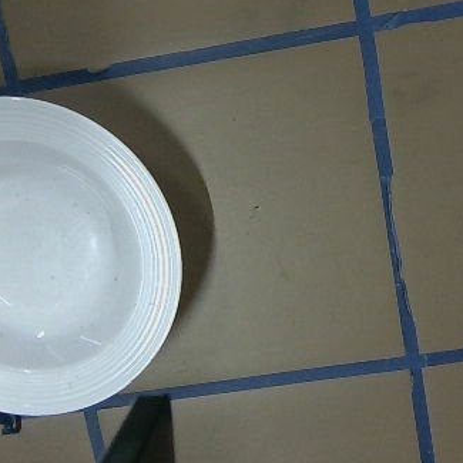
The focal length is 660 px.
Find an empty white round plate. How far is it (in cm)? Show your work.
Location: (20, 254)
Edges: (22, 99), (22, 415)
Apparent span = 415 - 99 = 316 px
True span: about 22.4 cm
Depth = focal length * true span / apparent span = 660 * 22.4 / 316 = 46.8 cm
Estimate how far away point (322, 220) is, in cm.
46.2
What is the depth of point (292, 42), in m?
0.444
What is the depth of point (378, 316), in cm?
47.1
